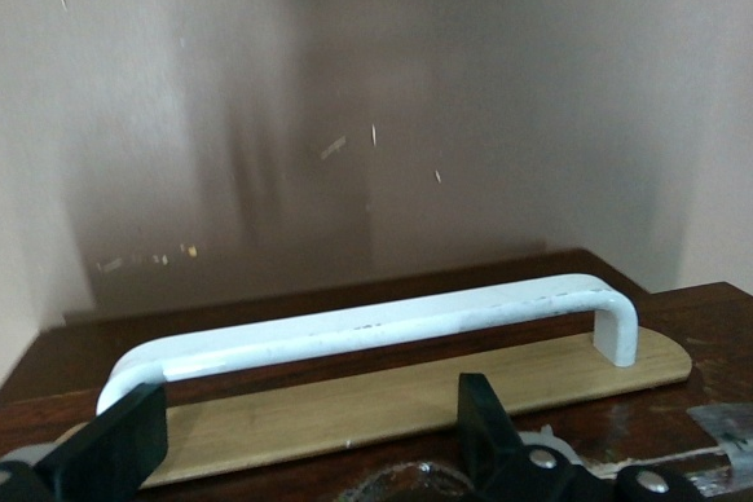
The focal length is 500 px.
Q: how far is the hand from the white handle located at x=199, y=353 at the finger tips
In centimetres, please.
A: 4.1 cm
